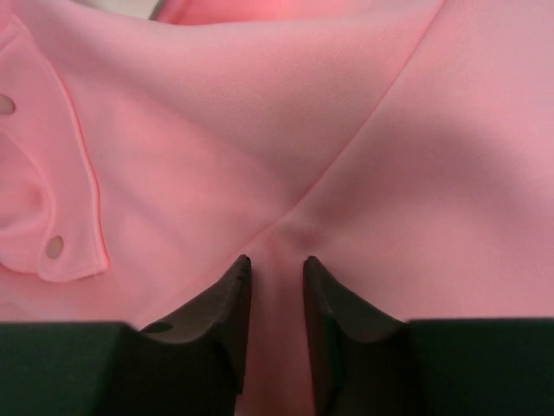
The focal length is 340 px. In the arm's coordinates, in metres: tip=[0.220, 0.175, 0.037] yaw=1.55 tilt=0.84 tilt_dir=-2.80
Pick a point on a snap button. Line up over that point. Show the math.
Snap button: at (54, 247)
Going straight down, the gripper lands at: (280, 261)
Gap right in the picture ~ -0.147 m
Gap up in the picture ~ -0.002 m
Picture right, in the arm's axes = (cos(yaw), sin(yaw)) = (cos(1.55), sin(1.55)) = (0.021, 1.000)
Picture up, in the arm's axes = (-sin(yaw), cos(yaw)) = (-1.000, 0.021)
Move = gap right * picture right + gap up * picture up = -0.147 * (0.021, 1.000) + (-0.002) * (-1.000, 0.021) = (-0.001, -0.147) m
New position = tip + move = (0.220, 0.175) + (-0.001, -0.147) = (0.219, 0.028) m
Distance to move = sqrt((-0.001)**2 + (-0.147)**2) = 0.147 m
Lined up to begin with (within 0.02 m)? 0.147 >= 0.02, so no
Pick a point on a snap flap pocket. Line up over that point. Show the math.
Snap flap pocket: at (43, 125)
Going straight down, the gripper lands at: (280, 261)
Gap right in the picture ~ -0.156 m
Gap up in the picture ~ 0.072 m
Picture right, in the arm's axes = (cos(yaw), sin(yaw)) = (cos(1.55), sin(1.55)) = (0.021, 1.000)
Picture up, in the arm's axes = (-sin(yaw), cos(yaw)) = (-1.000, 0.021)
Move = gap right * picture right + gap up * picture up = -0.156 * (0.021, 1.000) + 0.072 * (-1.000, 0.021) = (-0.075, -0.154) m
New position = tip + move = (0.220, 0.175) + (-0.075, -0.154) = (0.145, 0.021) m
Distance to move = sqrt((-0.075)**2 + (-0.154)**2) = 0.171 m
Lined up to begin with (within 0.02 m)? 0.171 >= 0.02, so no
